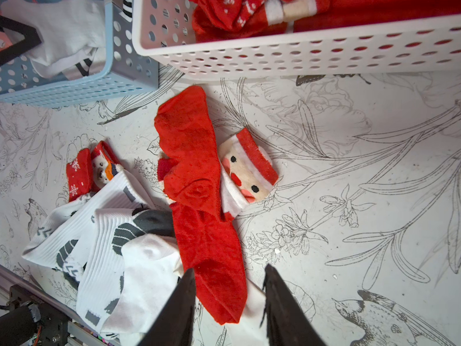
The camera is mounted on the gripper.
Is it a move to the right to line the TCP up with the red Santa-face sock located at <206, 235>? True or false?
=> False.
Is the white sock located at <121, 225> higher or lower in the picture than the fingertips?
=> Higher.
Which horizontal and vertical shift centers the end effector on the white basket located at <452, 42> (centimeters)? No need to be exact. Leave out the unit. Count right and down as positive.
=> [13, -10]
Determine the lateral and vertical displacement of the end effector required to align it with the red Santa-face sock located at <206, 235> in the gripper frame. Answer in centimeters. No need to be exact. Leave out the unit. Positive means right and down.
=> [-3, 9]
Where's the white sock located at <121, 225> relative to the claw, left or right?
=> left
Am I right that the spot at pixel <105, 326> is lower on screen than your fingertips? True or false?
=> True.
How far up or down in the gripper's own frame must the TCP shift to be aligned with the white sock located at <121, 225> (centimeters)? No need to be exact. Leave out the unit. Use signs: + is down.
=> 10
